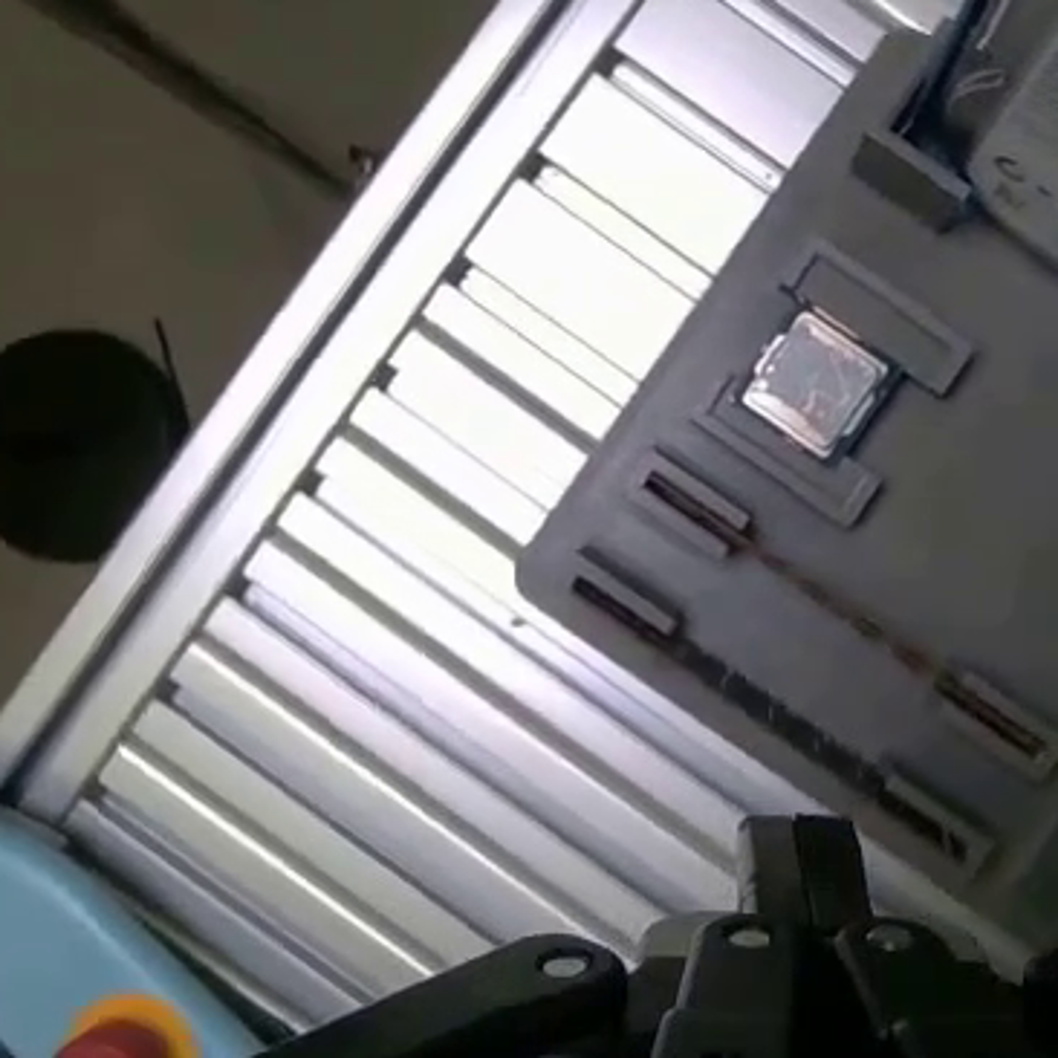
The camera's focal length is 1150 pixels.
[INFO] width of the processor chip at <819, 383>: 3.5 centimeters
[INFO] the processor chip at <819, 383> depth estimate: 32.8 centimeters
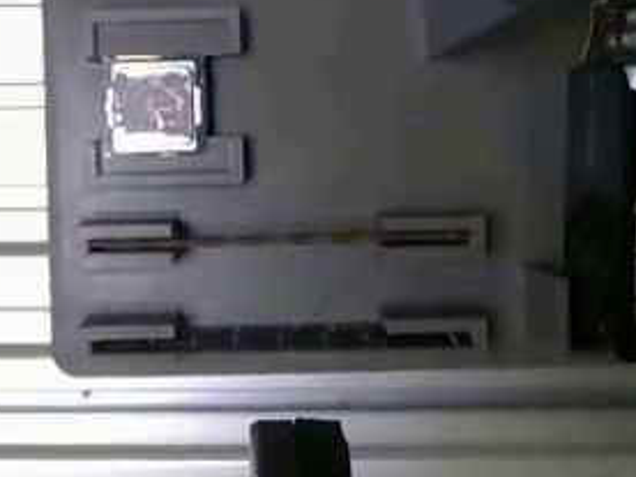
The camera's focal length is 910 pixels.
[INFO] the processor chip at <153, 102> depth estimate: 33.1 centimeters
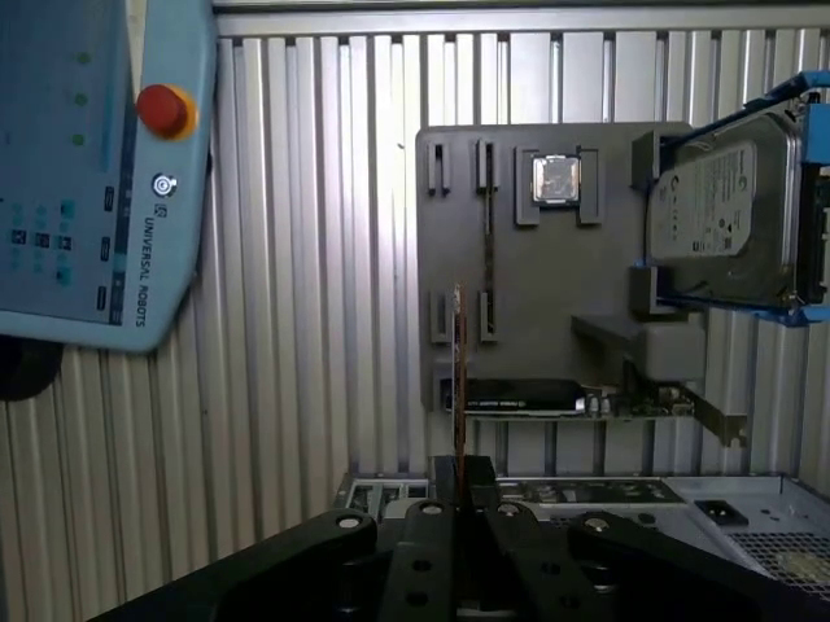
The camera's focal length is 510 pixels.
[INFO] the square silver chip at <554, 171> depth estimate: 37.0 centimeters
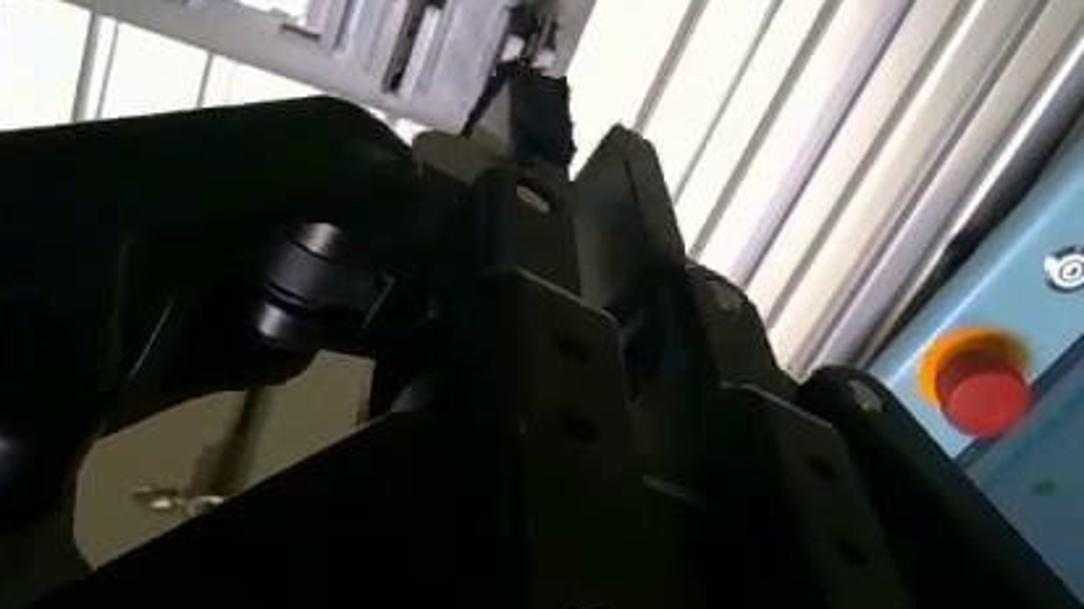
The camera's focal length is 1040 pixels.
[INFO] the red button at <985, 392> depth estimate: 34.1 centimeters
